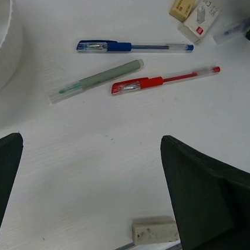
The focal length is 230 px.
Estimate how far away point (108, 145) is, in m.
0.266
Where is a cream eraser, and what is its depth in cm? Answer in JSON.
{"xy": [153, 230], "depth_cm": 25.9}
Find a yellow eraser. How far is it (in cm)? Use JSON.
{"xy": [182, 5], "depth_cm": 28.4}
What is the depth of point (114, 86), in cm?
26.6
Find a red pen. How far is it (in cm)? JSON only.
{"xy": [165, 79], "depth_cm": 28.1}
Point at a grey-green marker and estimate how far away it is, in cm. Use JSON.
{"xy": [96, 80], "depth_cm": 26.3}
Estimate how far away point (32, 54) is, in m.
0.257
